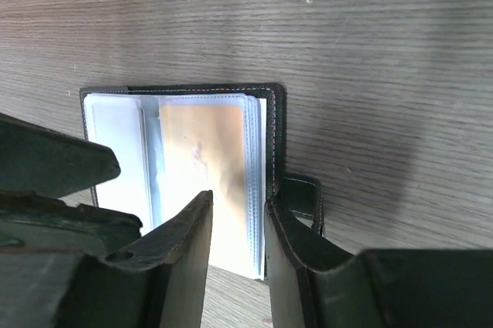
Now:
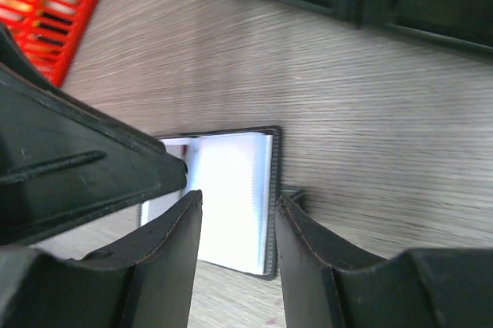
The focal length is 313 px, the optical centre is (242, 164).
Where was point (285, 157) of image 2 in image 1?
[291, 130]
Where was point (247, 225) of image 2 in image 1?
[237, 217]
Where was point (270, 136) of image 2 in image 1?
[264, 101]
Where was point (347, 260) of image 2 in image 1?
on the gripper
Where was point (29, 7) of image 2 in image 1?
out of view
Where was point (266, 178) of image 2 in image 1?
[262, 159]
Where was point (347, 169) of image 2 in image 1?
[386, 159]
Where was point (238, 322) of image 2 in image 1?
[229, 313]
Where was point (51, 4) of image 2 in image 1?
out of view
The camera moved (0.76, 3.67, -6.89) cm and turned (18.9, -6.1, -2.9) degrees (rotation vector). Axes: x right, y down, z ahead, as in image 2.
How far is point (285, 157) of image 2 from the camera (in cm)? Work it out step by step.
In image 1: (291, 130)
Lens distortion: small
Without the rotation = (291, 130) rotated by (-18.9, 6.1, 2.9) degrees = (327, 239)
Disparity in y = 239 − 157 = 82 px
Pixels from centre = 239 − 164 = 75 px
Depth = (focal length × move down − pixels from centre × move ahead) / disparity = (313 × 3.67 − 75 × (-6.89)) / 82 = (1148.71 − (-516.75)) / 82 = 1665.46 / 82 = 20.3 cm
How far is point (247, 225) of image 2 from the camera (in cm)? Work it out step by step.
In image 1: (237, 217)
Lens distortion: small
Without the rotation = (237, 217) rotated by (-18.9, 6.1, 2.9) degrees = (266, 335)
Disparity in y = 335 − 225 = 110 px
Pixels from centre = 335 − 164 = 171 px
Depth = (focal length × move down − pixels from centre × move ahead) / disparity = (313 × 3.67 − 171 × (-6.89)) / 110 = (1148.71 − (-1178.19)) / 110 = 2326.9 / 110 = 21.2 cm
